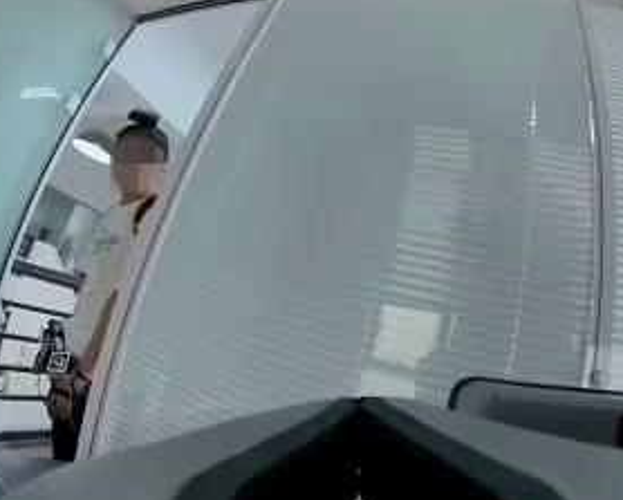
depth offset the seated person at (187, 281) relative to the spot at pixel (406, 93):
no seated person visible
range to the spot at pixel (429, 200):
28.8 inches
